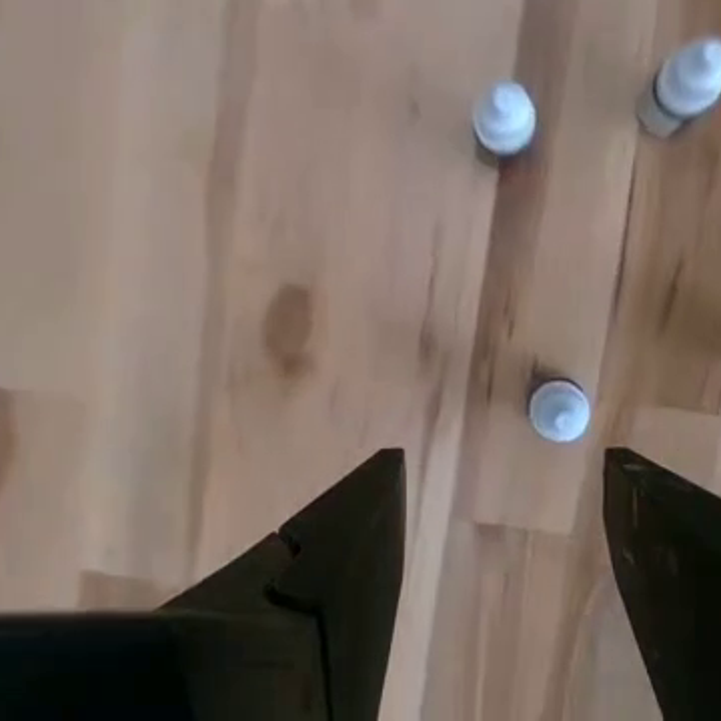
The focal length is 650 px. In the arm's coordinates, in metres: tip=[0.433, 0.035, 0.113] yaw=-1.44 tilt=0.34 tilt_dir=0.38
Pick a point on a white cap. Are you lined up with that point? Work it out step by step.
White cap: pixel (555, 403)
Going straight down, the gripper lands at: (513, 408)
Error right in the picture ≈ 0.012 m
Error up in the picture ≈ 0.005 m
Picture right, in the arm's axes = (cos(yaw), sin(yaw)) = (cos(-1.44), sin(-1.44)) = (0.130, -0.991)
Picture up, in the arm's axes = (-sin(yaw), cos(yaw)) = (0.991, 0.130)
Move = error right · picture right + error up · picture up = 0.012 · (0.130, -0.991) + 0.005 · (0.991, 0.130) = (0.007, -0.011) m
Target = tip + move = (0.433, 0.035) + (0.007, -0.011) = (0.440, 0.024) m
Length of the move = √(0.007² + (-0.011)²) = 0.013 m
Lined up (within 0.02 m)? 0.013 < 0.02, so yes
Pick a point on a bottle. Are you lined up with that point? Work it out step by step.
Bottle: pixel (685, 89)
Going straight down, the gripper lands at: (513, 408)
Error right in the picture ≈ 0.048 m
Error up in the picture ≈ 0.094 m
Picture right, in the arm's axes = (cos(yaw), sin(yaw)) = (cos(-1.44), sin(-1.44)) = (0.130, -0.991)
Picture up, in the arm's axes = (-sin(yaw), cos(yaw)) = (0.991, 0.130)
Move = error right · picture right + error up · picture up = 0.048 · (0.130, -0.991) + 0.094 · (0.991, 0.130) = (0.099, -0.035) m
Target = tip + move = (0.433, 0.035) + (0.099, -0.035) = (0.532, 0.000) m
Length of the move = √(0.099² + (-0.035)²) = 0.105 m
Lined up (within 0.02 m)? 0.105 ≥ 0.02, so no
